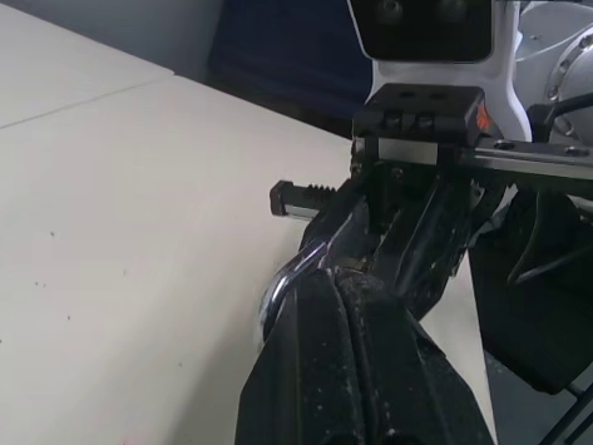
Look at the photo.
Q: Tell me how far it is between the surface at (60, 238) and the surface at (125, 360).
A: about 9.8 centimeters
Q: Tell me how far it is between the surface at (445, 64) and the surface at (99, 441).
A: about 18.5 centimeters
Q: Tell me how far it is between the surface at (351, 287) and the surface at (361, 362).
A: about 1.8 centimeters
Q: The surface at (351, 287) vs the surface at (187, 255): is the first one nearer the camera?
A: yes
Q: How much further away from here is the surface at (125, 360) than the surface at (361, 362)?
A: about 15.9 centimeters
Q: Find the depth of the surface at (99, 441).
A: about 18.7 centimeters
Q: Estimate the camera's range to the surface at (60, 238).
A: about 28.3 centimeters
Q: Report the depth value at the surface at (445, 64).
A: about 15.2 centimeters
